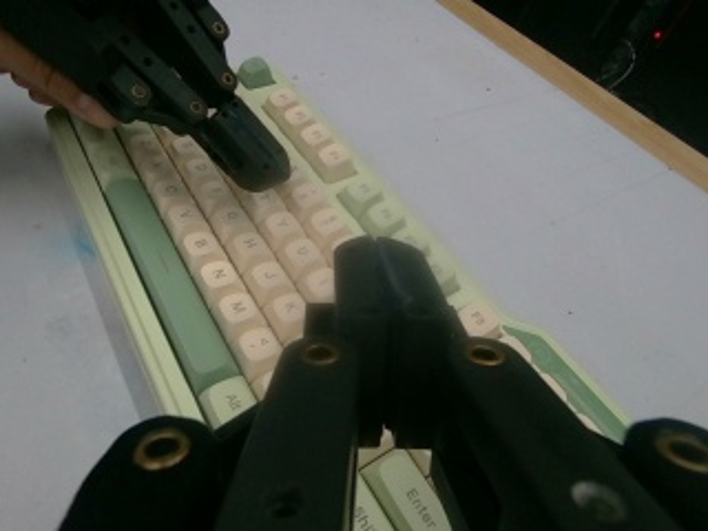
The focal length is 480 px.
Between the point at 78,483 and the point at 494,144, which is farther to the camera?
the point at 494,144

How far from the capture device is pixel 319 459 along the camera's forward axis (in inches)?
2.14

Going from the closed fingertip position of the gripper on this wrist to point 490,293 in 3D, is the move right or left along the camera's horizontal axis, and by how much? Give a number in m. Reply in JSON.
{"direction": "right", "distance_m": 0.070}

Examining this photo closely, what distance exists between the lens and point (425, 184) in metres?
0.315

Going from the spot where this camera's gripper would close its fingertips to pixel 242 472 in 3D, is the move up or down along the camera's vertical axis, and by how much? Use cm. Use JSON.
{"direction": "down", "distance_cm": 1.6}

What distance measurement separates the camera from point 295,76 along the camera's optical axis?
371mm

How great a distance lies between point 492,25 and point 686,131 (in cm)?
147.3

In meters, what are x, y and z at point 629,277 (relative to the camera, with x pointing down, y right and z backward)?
(0.007, 0.166, -0.296)

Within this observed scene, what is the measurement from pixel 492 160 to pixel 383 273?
11.09 inches

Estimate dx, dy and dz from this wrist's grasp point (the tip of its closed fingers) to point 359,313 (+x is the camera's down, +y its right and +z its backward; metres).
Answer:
(0.002, -0.003, 0.030)

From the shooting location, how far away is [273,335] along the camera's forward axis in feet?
0.620

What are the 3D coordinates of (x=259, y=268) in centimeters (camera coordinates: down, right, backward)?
(0.1, -4.0, -20.6)

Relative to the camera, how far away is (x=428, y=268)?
0.325 ft

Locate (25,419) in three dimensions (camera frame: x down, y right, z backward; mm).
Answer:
(58, -124, -176)

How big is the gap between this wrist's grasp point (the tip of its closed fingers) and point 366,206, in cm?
12.9

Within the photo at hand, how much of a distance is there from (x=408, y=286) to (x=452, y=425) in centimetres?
2.7

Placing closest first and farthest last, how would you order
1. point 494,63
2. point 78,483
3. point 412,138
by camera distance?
1. point 78,483
2. point 412,138
3. point 494,63

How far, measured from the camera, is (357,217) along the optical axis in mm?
238

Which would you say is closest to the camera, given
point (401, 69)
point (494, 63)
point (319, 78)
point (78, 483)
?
point (78, 483)

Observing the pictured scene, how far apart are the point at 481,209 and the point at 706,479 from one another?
0.873 ft

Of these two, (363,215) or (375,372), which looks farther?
(363,215)

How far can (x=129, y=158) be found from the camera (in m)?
0.243

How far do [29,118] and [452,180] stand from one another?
26.8 cm

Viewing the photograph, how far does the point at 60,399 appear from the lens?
0.183 m

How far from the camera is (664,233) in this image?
0.332 metres

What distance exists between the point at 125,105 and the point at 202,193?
0.060m
